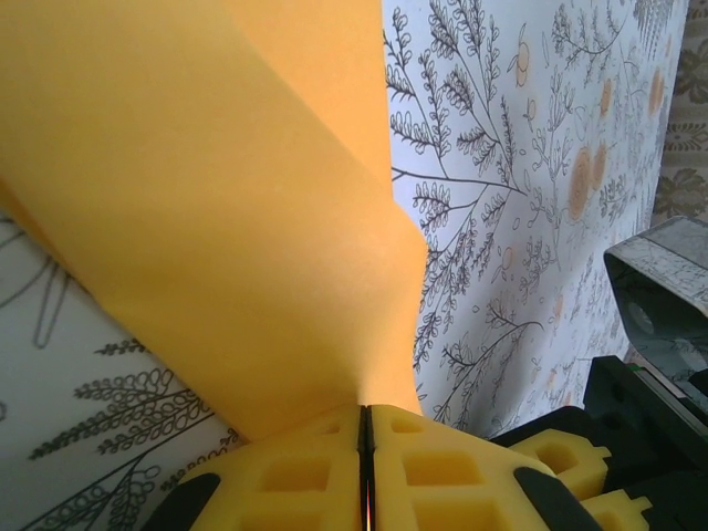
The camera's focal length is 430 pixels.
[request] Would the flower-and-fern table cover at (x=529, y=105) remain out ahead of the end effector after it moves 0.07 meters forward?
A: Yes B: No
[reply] A
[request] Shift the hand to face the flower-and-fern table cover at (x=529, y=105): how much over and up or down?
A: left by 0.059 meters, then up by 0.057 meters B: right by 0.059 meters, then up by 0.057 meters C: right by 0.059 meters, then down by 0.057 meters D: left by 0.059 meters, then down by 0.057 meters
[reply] B
